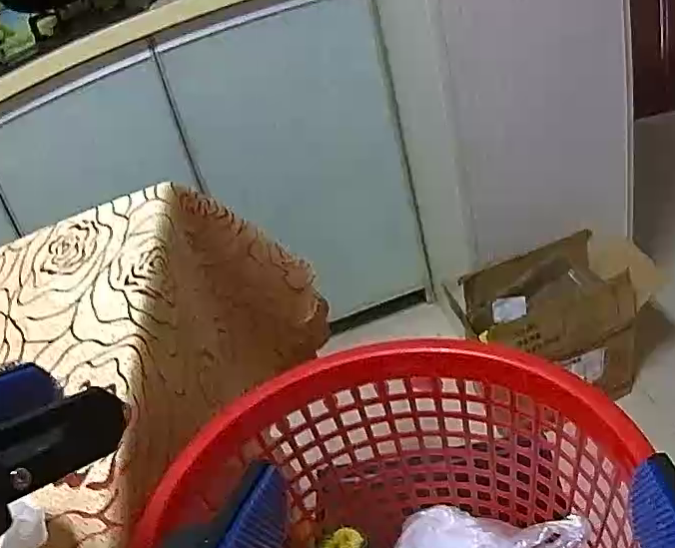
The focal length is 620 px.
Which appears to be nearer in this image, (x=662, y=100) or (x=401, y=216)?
(x=401, y=216)

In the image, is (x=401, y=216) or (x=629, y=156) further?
(x=401, y=216)

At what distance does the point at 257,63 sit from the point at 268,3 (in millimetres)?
106

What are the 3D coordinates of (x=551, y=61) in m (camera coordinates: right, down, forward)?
(0.305, -0.322, 0.836)

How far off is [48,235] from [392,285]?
0.914 metres

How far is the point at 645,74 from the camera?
6.058 feet

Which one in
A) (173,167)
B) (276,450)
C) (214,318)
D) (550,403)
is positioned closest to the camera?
(550,403)

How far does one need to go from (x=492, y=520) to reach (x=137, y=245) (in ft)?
0.997

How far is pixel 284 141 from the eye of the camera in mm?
1100

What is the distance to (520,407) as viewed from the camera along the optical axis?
259mm

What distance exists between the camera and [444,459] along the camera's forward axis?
0.299 m

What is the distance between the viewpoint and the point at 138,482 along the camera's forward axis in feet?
0.862

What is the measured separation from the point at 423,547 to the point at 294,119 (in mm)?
910

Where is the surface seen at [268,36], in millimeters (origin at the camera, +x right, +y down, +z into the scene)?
(-130, -403, 995)

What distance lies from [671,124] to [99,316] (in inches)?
79.59

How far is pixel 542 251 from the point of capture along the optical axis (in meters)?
1.005

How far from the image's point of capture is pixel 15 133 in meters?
0.965

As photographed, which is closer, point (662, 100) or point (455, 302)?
point (455, 302)

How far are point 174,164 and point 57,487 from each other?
881mm

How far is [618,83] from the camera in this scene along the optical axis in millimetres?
875

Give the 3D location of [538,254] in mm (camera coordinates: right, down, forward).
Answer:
(339, -36, 1004)

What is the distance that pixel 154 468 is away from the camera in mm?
282

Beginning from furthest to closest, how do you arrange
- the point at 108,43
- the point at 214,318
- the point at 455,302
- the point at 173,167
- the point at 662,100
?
the point at 662,100 > the point at 455,302 > the point at 173,167 > the point at 108,43 > the point at 214,318
